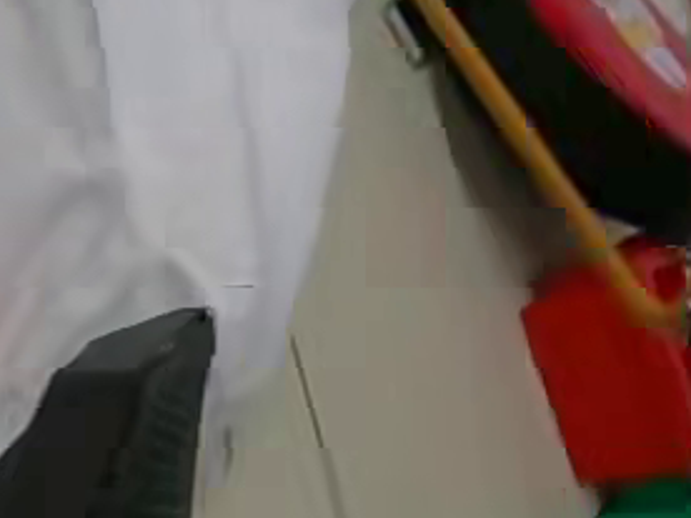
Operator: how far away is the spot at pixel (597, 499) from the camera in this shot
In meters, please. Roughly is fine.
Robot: It's roughly 0.54 m from the lens.
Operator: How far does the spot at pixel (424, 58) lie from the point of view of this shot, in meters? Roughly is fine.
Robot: The camera is 0.52 m from the spot at pixel (424, 58).
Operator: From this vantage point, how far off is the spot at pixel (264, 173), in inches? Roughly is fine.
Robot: Close to 13 in.
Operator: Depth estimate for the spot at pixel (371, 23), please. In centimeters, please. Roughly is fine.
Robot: It's roughly 49 cm from the lens.
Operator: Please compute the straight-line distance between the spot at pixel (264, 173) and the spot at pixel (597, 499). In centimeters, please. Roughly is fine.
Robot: Roughly 30 cm.
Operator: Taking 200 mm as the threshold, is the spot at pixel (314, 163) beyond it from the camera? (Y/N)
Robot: Y
